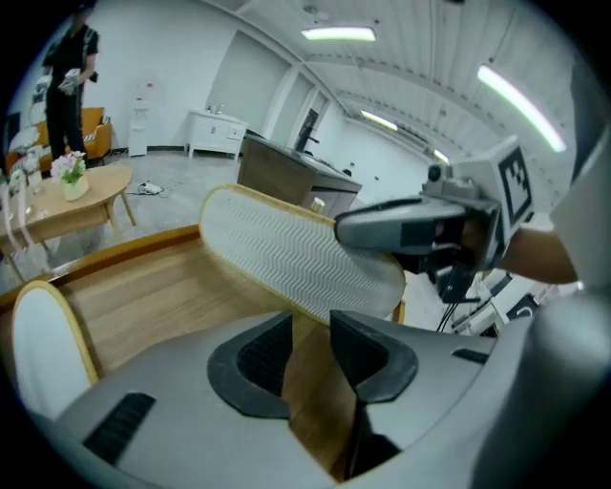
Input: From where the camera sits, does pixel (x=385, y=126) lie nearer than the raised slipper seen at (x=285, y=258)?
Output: No
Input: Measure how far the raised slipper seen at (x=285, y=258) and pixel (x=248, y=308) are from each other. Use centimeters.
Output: Approximately 6.6 centimeters.
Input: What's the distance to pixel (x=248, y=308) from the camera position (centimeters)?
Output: I'd say 13.4 centimeters.
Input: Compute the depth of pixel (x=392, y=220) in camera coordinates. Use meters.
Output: The camera is 0.098 meters from pixel (x=392, y=220).
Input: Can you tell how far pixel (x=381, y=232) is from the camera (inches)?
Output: About 4.1 inches.
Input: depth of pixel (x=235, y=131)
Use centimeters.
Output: 208.6 centimeters, roughly.
